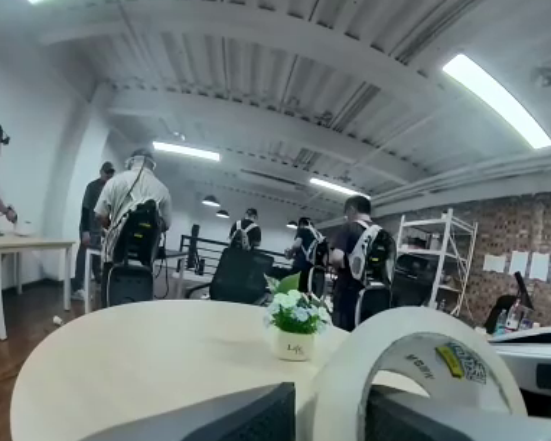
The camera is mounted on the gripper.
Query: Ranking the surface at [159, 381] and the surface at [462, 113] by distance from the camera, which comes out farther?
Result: The surface at [462, 113]
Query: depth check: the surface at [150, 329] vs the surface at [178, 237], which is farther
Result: The surface at [178, 237]
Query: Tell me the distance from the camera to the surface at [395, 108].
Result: 2.33 m
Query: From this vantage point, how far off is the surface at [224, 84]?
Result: 2.84 m
